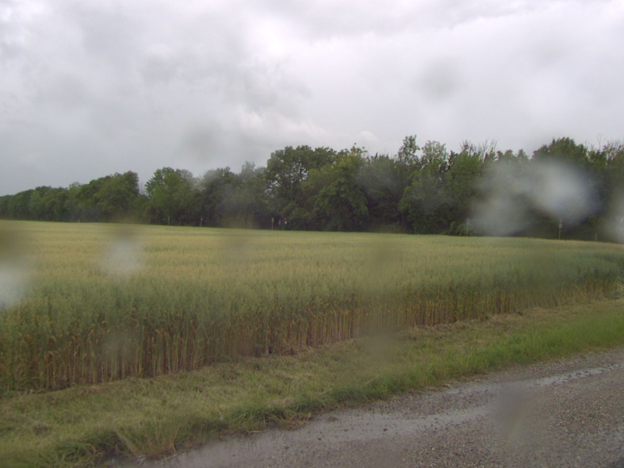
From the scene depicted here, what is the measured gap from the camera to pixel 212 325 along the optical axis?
26.0 ft

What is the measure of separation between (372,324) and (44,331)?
567 cm

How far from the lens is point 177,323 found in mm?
7153

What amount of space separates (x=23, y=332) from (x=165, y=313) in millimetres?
1573

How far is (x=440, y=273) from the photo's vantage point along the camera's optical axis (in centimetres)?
1165

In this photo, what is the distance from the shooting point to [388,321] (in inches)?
406

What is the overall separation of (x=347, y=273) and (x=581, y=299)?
25.9ft

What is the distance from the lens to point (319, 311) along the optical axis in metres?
9.16

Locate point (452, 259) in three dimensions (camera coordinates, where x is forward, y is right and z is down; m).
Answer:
(14.20, 3.38, 0.59)

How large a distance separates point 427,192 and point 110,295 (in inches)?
2978

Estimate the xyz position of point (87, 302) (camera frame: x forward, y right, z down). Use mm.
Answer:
(6363, -2587, 759)

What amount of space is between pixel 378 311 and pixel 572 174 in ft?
201

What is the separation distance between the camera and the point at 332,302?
9.24 m

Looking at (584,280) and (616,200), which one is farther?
(616,200)

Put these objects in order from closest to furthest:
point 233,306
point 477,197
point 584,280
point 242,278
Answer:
point 233,306 → point 242,278 → point 584,280 → point 477,197

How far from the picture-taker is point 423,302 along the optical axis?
11253 millimetres

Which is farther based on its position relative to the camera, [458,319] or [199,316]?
[458,319]

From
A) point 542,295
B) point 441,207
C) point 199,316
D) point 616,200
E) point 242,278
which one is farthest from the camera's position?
point 441,207

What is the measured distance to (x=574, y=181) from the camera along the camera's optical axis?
211 feet

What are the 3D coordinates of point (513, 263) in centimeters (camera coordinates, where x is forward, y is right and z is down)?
(1384, 469, 68)

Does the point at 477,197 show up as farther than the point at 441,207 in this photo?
No

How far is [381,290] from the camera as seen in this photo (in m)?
10.3

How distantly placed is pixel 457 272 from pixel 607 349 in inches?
154
